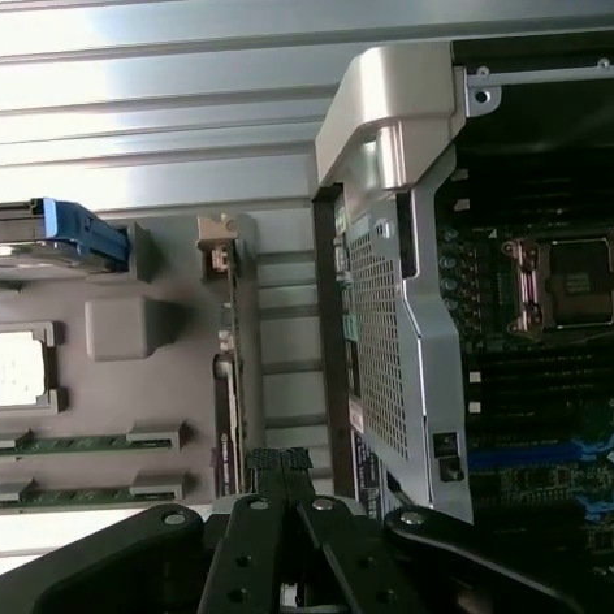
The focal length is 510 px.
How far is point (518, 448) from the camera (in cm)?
35.5
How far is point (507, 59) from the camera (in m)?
0.205
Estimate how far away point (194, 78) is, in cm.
37.2
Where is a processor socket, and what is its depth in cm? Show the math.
Pixel: (579, 288)
Opposite edges: (572, 234), (580, 335)
Span in the image = √((580 - 572)² + (335 - 234)²) = 101 px
Actual span ≈ 7.1 cm
Distance from the camera = focal length × actual span / span in the image = 510 × 7.1 / 101 = 35.9 cm
